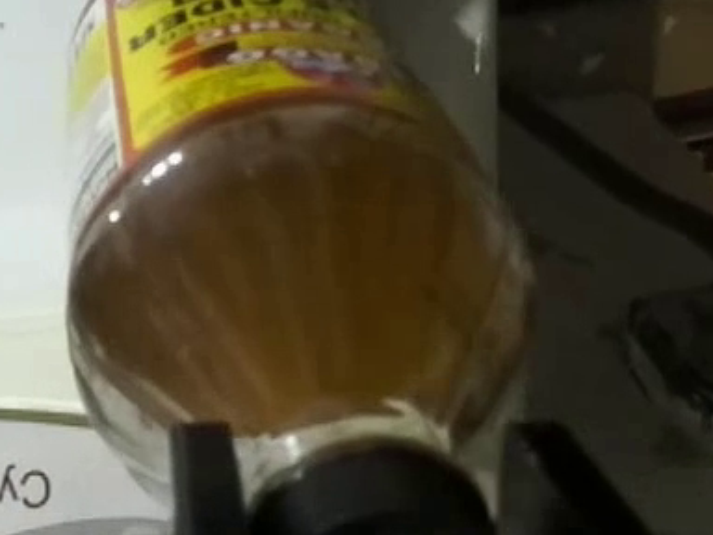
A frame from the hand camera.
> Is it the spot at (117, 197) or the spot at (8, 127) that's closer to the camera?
the spot at (117, 197)
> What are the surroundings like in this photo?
The surroundings are pale and printed with some lettering on the left, and dark and cluttered on the right.
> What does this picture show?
It shows a close-up of a rounded clear bottle of amber-brown liquid with a yellow label, seen upside down with dark gripper fingers at the bottom edge.
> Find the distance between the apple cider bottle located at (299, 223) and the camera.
18.7 cm
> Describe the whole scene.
A large clear container of brownish liquid fills most of the view, with a yellow and red label whose printing appears upside down. Dark gripper parts reach in from the bottom edge. The left side is bright and whitish with some printed letters, while the right side is dim, with a dark strip running diagonally and some indistinct items.
